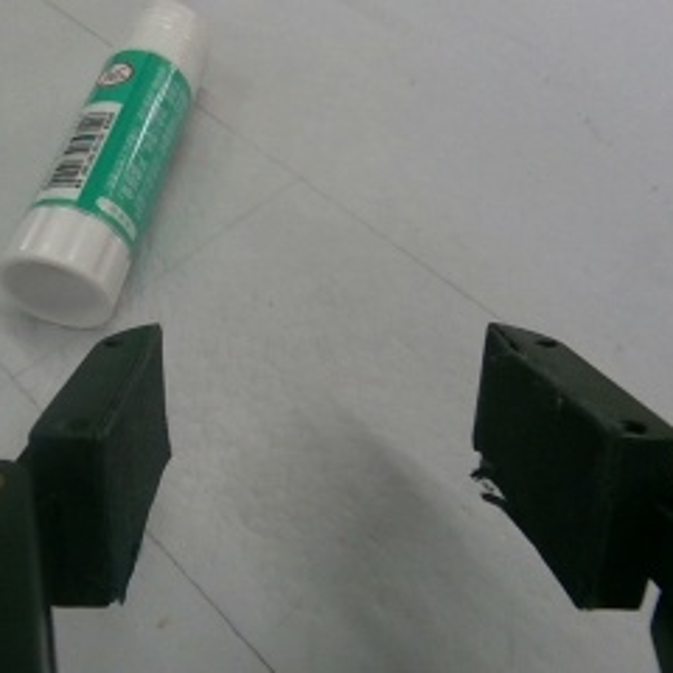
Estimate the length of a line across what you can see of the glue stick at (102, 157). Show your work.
Real size ≈ 2.2 cm
Opposite edges: (68, 143), (158, 181)
Size in pixels = √((158 - 68)² + (181 - 143)²) = 98 px
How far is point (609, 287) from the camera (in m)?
0.156
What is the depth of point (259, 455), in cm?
12.7
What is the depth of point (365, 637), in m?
0.110
